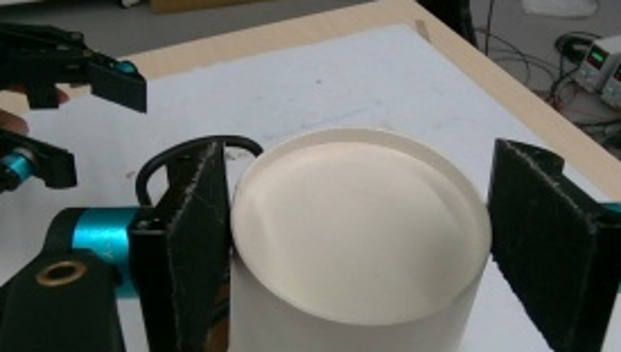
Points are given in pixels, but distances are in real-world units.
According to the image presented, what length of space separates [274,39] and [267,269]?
21.12 inches

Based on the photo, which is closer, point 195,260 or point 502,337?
point 195,260

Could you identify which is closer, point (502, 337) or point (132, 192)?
point (502, 337)

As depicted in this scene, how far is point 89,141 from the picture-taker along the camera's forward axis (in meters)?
0.448

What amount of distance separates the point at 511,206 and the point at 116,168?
0.385 m

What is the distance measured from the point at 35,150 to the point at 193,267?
0.201 meters

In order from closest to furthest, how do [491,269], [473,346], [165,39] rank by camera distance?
[473,346]
[491,269]
[165,39]

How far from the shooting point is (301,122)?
1.553ft

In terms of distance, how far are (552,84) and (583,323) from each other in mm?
1868

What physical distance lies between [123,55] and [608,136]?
157.6 cm

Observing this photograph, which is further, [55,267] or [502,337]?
[502,337]

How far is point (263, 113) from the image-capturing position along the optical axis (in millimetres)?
481

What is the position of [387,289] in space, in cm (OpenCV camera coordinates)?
(1.5, 2.2, 9.2)

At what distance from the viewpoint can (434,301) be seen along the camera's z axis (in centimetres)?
9.1

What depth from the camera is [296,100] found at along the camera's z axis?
498 mm

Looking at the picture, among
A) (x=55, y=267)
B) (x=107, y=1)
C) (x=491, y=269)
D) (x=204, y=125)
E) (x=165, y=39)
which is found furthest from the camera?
(x=107, y=1)

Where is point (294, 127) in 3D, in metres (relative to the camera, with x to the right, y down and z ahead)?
(-0.015, -0.045, 0.468)

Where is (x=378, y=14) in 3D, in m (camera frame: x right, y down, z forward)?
(0.089, -0.210, 0.652)

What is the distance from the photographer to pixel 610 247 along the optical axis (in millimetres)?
73

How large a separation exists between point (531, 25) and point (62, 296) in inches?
88.31

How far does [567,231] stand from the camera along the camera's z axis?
0.080m

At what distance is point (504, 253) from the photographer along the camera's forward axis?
4.07 inches

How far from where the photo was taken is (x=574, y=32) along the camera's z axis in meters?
1.969
